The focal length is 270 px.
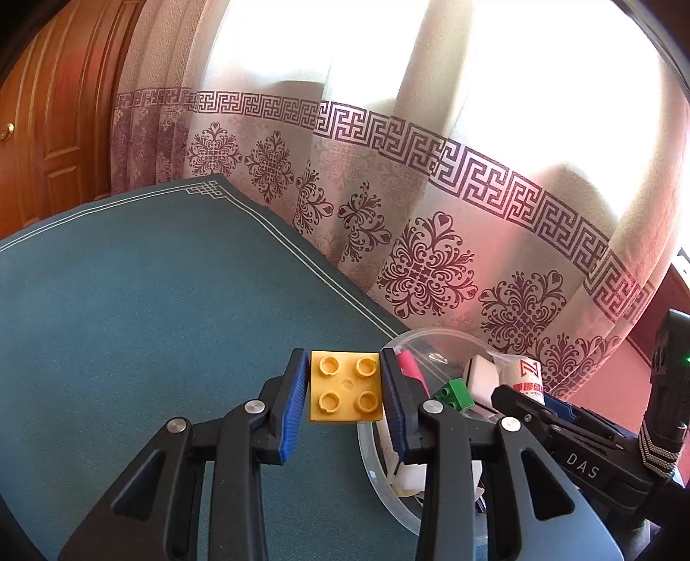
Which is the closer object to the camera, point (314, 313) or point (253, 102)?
point (314, 313)

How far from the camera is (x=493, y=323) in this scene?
0.295m

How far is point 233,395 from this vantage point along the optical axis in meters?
0.183

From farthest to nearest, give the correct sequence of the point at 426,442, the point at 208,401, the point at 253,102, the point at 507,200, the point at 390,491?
the point at 253,102, the point at 507,200, the point at 208,401, the point at 390,491, the point at 426,442

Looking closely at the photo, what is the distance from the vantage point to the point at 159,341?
7.50 inches

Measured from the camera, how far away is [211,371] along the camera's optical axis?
19.1cm

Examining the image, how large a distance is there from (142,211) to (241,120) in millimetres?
269

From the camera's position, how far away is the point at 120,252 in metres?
0.245

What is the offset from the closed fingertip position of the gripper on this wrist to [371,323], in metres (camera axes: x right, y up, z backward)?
(0.036, -0.005, -0.171)

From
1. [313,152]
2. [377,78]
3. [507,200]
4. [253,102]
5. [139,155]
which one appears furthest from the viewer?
[139,155]

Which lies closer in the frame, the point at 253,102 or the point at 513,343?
the point at 513,343

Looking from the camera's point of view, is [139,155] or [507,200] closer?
[507,200]

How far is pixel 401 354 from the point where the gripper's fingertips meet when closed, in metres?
0.087

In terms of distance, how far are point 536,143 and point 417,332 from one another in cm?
23.0

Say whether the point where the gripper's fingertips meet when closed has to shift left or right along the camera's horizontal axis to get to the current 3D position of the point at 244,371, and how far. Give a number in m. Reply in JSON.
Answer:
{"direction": "left", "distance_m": 0.081}

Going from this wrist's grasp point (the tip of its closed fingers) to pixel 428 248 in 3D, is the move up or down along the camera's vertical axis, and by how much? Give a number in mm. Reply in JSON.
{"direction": "up", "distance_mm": 77}

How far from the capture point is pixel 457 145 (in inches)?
7.55

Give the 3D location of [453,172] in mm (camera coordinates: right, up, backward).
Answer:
(101, 105, -206)

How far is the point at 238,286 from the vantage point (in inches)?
10.82

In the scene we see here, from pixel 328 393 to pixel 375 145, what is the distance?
0.287 meters

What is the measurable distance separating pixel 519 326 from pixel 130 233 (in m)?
0.528

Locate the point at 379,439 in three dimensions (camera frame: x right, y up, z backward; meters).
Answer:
(0.027, -0.107, -0.164)

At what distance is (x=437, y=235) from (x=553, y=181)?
0.145m

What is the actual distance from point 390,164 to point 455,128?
0.303 ft

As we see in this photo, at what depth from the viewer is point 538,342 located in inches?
9.09

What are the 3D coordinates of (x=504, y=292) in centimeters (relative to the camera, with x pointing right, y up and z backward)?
(19.4, -0.4, -27.1)

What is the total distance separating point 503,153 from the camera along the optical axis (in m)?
0.184
